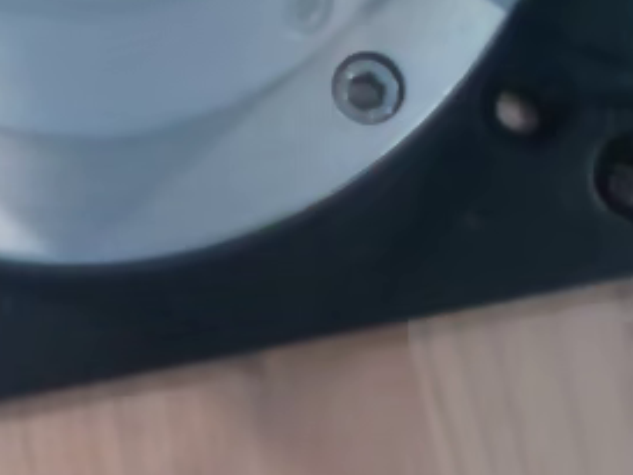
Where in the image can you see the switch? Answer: no switch visible
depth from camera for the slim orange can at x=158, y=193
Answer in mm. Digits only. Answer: not found
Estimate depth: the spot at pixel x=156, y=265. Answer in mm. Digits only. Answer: 162
